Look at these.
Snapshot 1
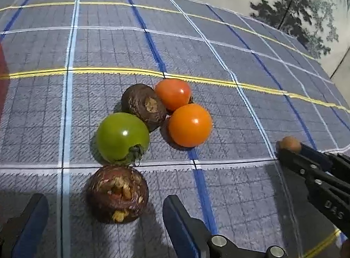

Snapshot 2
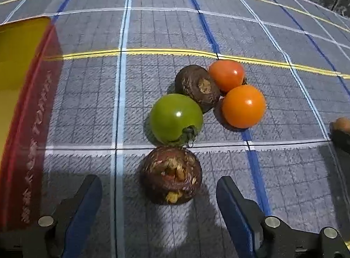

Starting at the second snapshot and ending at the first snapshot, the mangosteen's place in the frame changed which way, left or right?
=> Left
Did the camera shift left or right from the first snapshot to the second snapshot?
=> Left
